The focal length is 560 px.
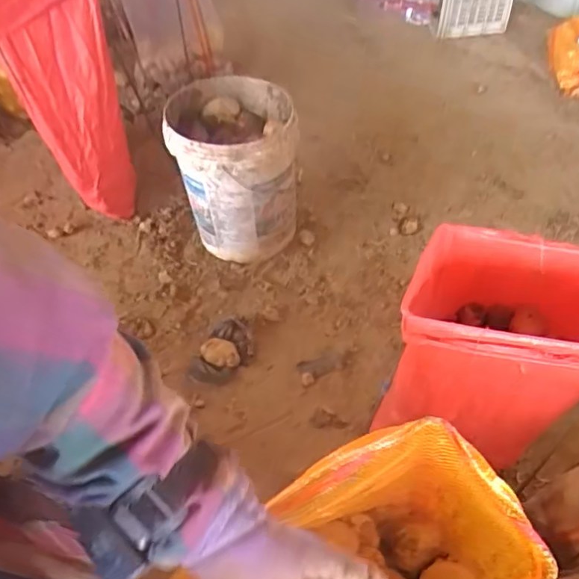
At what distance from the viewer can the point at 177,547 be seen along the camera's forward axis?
330 mm

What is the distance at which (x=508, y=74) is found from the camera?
200.1 cm

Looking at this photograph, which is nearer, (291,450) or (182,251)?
(291,450)

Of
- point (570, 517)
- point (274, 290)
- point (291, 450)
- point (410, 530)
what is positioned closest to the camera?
point (410, 530)

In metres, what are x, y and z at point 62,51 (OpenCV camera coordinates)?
(-0.496, -0.516, 1.404)

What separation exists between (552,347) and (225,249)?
1.035m

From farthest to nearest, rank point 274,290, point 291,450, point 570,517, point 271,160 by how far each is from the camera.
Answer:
point 274,290 > point 271,160 > point 291,450 > point 570,517

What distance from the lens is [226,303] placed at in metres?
1.451

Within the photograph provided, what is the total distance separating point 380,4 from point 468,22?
46.3cm

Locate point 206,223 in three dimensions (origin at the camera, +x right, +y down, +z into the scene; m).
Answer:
(-0.204, -0.158, 1.500)

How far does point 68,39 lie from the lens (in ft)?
4.603

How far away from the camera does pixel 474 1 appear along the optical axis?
2.393m

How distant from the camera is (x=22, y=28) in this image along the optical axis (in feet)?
4.446

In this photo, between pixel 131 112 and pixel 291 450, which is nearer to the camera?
pixel 291 450

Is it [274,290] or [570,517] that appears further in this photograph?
[274,290]

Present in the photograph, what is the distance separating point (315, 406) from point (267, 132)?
663 millimetres

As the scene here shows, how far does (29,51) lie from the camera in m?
1.367

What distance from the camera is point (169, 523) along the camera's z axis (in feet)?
1.082

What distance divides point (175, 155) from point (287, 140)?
0.259m

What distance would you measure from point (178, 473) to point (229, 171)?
3.444 feet

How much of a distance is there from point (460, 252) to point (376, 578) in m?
0.544

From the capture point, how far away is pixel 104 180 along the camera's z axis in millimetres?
1668

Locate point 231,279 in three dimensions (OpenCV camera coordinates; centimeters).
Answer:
(-14.8, -1.9, 152.7)
